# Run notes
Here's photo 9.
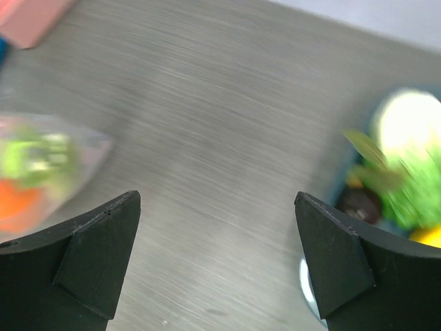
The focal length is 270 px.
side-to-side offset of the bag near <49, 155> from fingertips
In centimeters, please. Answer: left: 16.3
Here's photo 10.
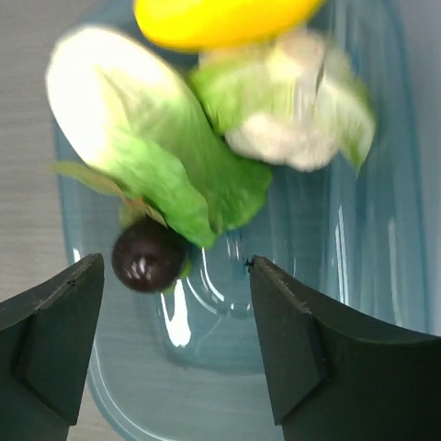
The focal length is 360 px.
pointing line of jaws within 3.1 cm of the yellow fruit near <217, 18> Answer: no
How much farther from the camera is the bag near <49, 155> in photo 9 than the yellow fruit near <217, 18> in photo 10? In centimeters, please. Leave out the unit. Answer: 4.0
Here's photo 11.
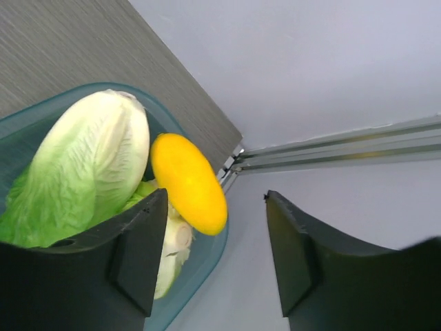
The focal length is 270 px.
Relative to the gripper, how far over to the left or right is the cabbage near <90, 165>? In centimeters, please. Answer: left: 11.3
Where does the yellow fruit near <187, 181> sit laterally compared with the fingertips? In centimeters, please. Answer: left: 3.3
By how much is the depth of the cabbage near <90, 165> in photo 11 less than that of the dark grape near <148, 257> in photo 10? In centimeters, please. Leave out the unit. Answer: 5.8
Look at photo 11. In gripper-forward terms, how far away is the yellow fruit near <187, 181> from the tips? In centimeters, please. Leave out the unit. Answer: 8.6
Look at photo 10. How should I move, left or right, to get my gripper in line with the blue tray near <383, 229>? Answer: right
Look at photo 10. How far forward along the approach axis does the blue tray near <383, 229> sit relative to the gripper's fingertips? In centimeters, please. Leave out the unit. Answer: 11.0
